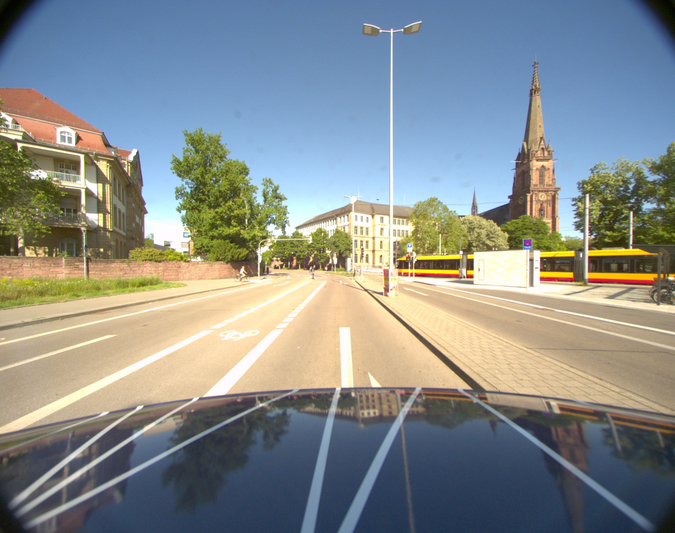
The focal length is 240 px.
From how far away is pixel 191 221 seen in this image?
3489 centimetres

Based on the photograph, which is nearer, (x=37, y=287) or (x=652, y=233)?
(x=37, y=287)

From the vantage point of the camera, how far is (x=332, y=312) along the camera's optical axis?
8834mm

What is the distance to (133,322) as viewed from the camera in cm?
789

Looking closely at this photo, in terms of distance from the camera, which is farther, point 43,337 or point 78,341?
point 43,337

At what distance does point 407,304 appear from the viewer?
9151mm

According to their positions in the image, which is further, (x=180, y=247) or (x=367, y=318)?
(x=180, y=247)

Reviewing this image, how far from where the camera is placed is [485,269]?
1932 centimetres

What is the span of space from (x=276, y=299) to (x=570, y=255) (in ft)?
94.2

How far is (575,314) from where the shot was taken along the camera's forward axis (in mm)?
8448

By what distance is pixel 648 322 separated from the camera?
7.20m

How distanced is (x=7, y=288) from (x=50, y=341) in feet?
28.1

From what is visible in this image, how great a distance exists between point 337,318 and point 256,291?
11550mm

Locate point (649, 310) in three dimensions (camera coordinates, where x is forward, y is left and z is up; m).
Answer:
(9.15, -11.98, -1.58)

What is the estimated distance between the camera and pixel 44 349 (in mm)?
5266

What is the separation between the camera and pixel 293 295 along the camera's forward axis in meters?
14.3

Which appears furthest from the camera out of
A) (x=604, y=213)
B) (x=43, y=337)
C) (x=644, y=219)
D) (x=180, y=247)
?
(x=180, y=247)

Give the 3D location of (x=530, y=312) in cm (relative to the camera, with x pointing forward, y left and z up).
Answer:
(872, -706, -160)

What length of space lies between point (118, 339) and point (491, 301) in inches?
552

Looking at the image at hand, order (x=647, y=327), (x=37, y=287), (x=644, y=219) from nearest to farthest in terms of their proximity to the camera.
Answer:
1. (x=647, y=327)
2. (x=37, y=287)
3. (x=644, y=219)

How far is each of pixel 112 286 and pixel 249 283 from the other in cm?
1092

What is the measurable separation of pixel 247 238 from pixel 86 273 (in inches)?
633

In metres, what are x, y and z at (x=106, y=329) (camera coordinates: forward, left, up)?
(7.04, 6.91, -1.78)
